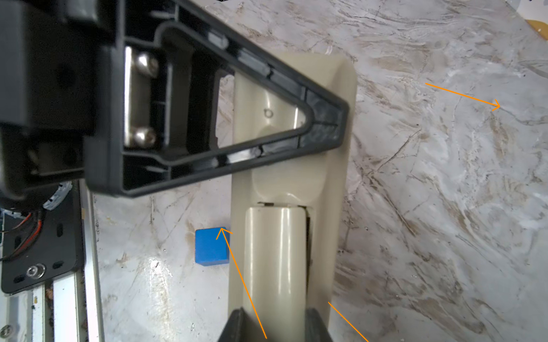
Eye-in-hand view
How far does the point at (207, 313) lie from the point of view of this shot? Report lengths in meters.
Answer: It's about 0.231 m away.
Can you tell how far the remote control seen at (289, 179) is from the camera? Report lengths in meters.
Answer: Around 0.096 m.
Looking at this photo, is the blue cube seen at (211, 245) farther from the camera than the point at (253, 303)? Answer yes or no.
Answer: yes
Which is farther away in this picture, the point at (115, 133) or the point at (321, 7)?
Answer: The point at (321, 7) is deeper.
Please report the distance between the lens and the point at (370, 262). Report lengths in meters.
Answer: It's 0.255 m away.
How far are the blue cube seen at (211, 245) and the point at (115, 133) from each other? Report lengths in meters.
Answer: It comes to 0.172 m.
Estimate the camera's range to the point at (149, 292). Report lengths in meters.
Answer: Looks like 0.238 m.
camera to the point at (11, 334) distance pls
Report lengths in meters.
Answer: Roughly 0.216 m.
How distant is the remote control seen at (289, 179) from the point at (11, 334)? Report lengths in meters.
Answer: Somewhere around 0.310 m.
